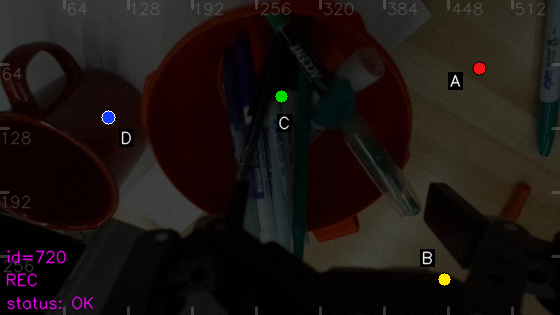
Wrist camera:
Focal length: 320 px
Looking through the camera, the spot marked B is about 9.2 centimetres away.
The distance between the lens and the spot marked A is 22.0 centimetres.
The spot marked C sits 19.3 centimetres from the camera.
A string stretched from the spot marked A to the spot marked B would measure 18.4 centimetres.
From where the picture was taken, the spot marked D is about 21.0 centimetres away.
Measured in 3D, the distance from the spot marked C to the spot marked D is 11.5 centimetres.
